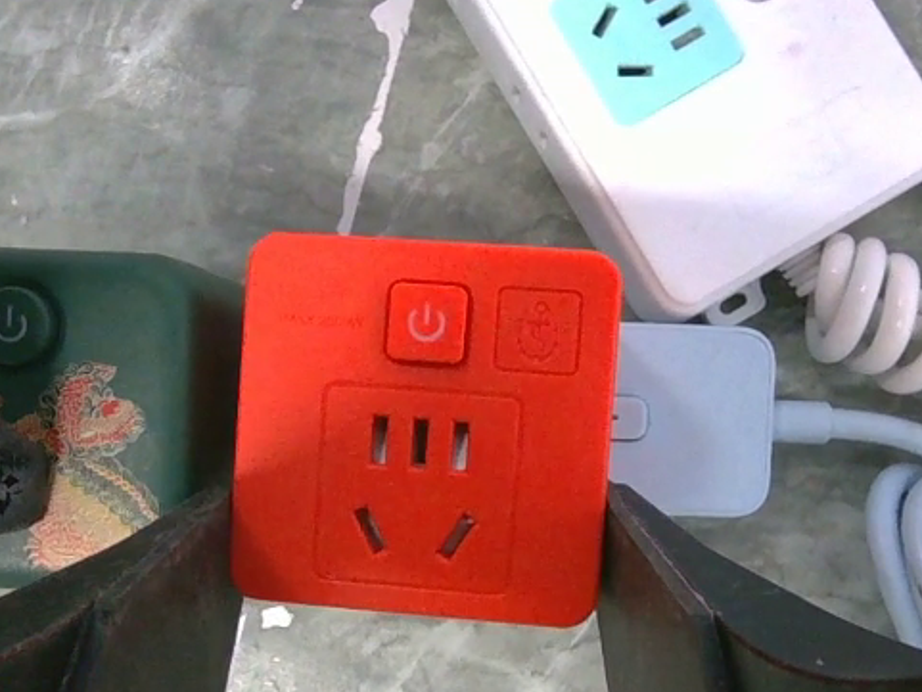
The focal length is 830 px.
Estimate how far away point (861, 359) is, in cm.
19.4
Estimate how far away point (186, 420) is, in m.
0.134
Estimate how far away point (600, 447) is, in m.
0.128
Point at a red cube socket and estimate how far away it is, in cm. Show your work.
Position in the image: (426, 386)
Edges: (409, 612), (438, 242)
Span in the image = √((438 - 409)² + (612 - 242)²) = 371 px
Actual span ≈ 5.8 cm
Distance = focal length × actual span / span in the image = 830 × 5.8 / 371 = 13.0 cm
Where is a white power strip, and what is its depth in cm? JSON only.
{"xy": [714, 89], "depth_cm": 18.8}
